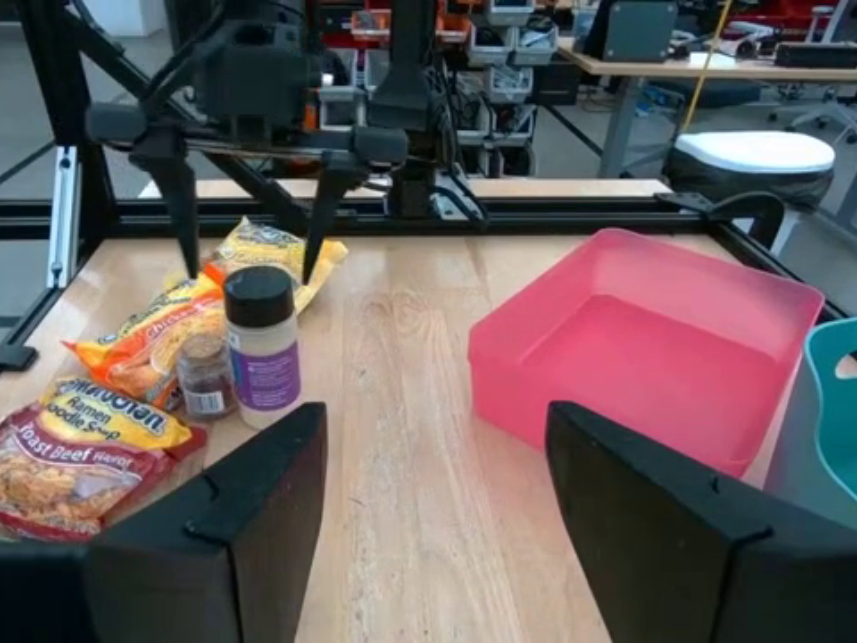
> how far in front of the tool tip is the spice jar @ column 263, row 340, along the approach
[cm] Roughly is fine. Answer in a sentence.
The approach depth from the fingertips to the spice jar @ column 263, row 340 is about 24 centimeters.
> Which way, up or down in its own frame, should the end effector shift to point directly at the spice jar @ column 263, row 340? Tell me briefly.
It's down in the gripper's frame.
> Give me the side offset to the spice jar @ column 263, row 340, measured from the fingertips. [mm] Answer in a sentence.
Seen from the wrist camera, the spice jar @ column 263, row 340 is offset from the fingertips by 86 millimeters left.
